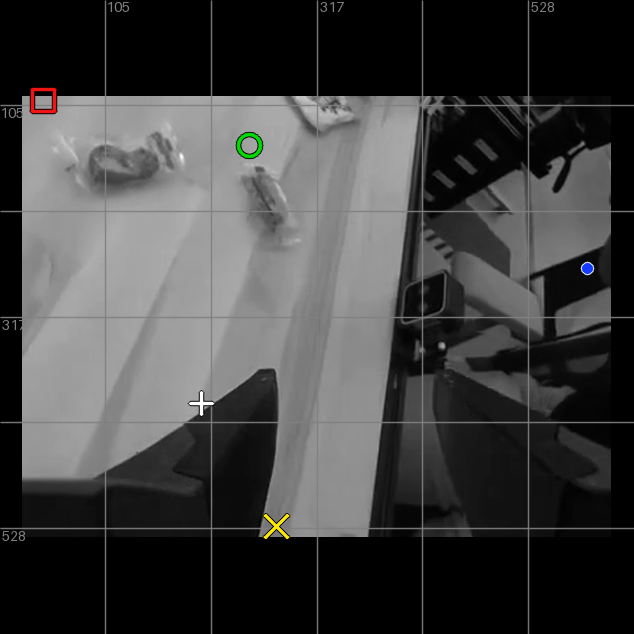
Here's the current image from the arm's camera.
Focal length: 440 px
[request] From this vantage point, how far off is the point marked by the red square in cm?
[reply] 25.6cm
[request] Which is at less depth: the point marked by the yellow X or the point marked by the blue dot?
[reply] the point marked by the yellow X
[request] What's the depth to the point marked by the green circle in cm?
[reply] 34.7cm
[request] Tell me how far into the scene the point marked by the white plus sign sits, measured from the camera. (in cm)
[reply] 25.7cm
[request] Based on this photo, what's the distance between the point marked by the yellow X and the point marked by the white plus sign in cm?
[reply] 8.5cm
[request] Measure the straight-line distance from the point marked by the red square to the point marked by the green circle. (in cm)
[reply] 14.1cm
